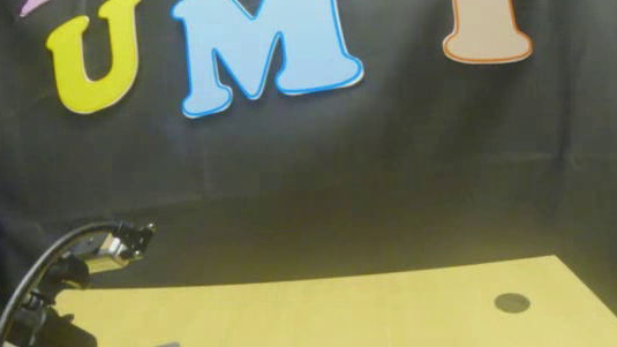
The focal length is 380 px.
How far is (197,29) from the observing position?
0.666m

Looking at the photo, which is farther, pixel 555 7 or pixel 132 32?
pixel 132 32

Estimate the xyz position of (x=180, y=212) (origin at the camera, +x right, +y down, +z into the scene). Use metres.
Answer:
(-0.274, 0.083, 0.754)

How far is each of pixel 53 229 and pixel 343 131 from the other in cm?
85.8

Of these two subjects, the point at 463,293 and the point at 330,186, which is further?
the point at 330,186

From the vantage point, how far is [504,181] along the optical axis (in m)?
0.559

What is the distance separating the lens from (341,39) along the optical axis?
1.885 feet

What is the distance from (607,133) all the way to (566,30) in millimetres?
209

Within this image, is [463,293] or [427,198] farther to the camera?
[427,198]

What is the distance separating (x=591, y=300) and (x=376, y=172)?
1.399ft

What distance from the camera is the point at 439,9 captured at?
51.8 cm

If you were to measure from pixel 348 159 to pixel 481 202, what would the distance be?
0.789 feet

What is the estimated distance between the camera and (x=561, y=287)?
0.470m

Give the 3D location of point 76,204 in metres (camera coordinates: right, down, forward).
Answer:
(-0.605, 0.052, 0.825)

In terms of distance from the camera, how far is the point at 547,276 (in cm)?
51.4

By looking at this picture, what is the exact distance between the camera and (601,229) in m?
0.488

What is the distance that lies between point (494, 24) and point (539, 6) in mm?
101

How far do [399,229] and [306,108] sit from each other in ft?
0.946

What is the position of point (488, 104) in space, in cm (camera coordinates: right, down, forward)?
(27.8, -13.8, 53.8)

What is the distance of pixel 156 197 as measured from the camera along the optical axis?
76.3cm

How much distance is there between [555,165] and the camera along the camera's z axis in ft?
1.722
